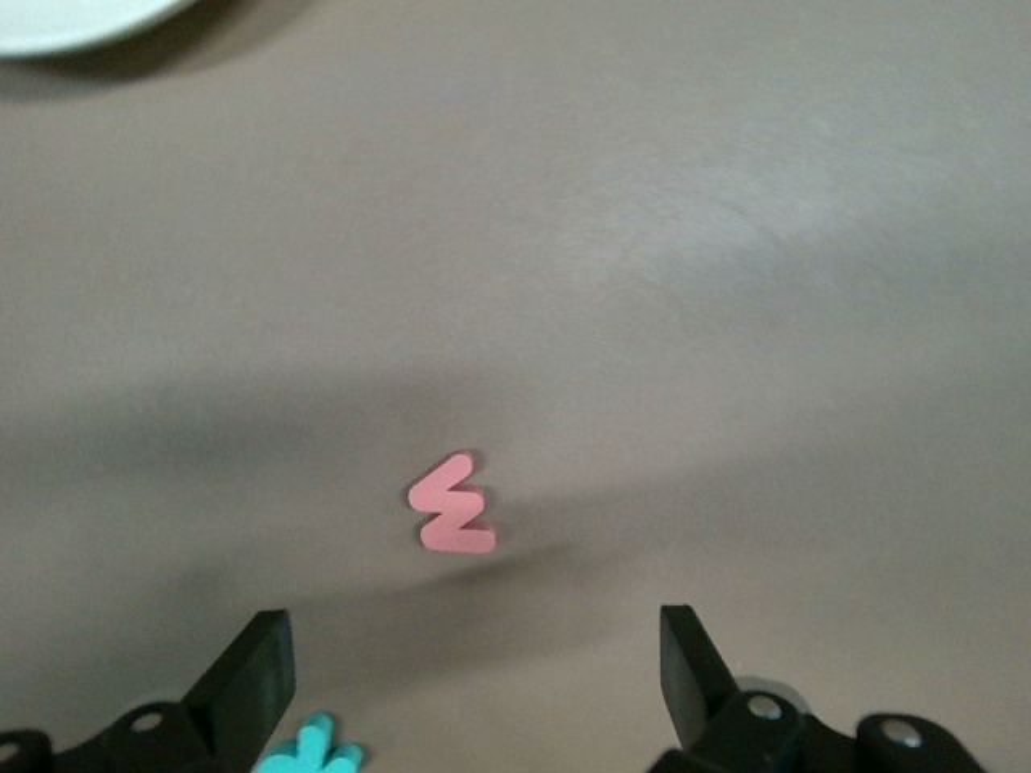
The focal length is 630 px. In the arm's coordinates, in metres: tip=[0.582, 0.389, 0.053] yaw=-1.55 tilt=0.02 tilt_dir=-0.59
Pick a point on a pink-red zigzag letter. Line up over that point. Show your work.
Pink-red zigzag letter: pixel (453, 506)
Where the gripper would land: (484, 548)
Offset right in the image ≈ -0.011 m
Offset up in the image ≈ 0.015 m
Image right, in the arm's axes = (cos(yaw), sin(yaw)) = (cos(-1.55), sin(-1.55)) = (0.021, -1.000)
Image up, in the arm's axes = (-sin(yaw), cos(yaw)) = (1.000, 0.021)
Move = offset right · image right + offset up · image up = -0.011 · (0.021, -1.000) + 0.015 · (1.000, 0.021) = (0.015, 0.011) m
Target = tip + move = (0.582, 0.389) + (0.015, 0.011) = (0.597, 0.400) m
Length of the move = √(0.015² + 0.011²) = 0.019 m
Lined up before moving (within 0.02 m)? 0.019 < 0.02, so yes
